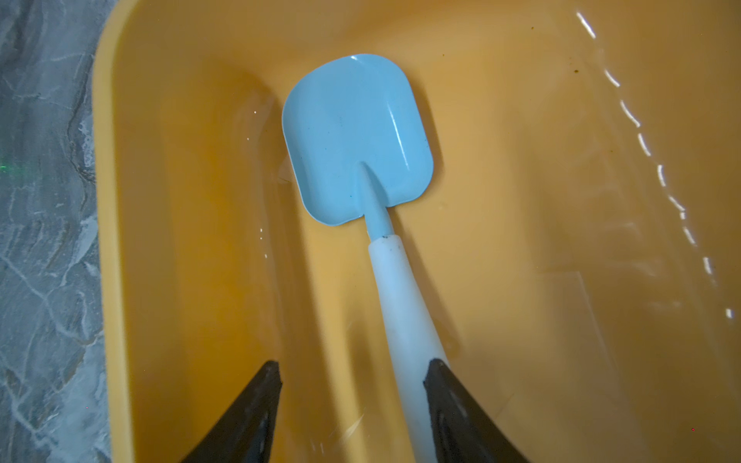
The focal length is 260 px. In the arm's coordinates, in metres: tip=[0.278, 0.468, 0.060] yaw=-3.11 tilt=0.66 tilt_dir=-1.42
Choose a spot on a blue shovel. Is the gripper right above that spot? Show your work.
Blue shovel: at (353, 130)
Going straight down, the gripper lands at: (368, 350)
Offset right in the image ≈ -0.008 m
Offset up in the image ≈ 0.110 m
Image right, in the arm's axes = (cos(yaw), sin(yaw)) = (cos(-3.11), sin(-3.11)) = (-1.000, -0.032)
Image up, in the arm's axes = (-sin(yaw), cos(yaw)) = (0.032, -1.000)
Move = offset right * image right + offset up * image up = -0.008 * (-1.000, -0.032) + 0.110 * (0.032, -1.000) = (0.012, -0.110) m
Target = tip + move = (0.278, 0.468) + (0.012, -0.110) = (0.290, 0.358) m
Length of the move = sqrt(0.012^2 + (-0.110)^2) = 0.111 m
Lined up (within 0.02 m)? 0.111 >= 0.02, so no
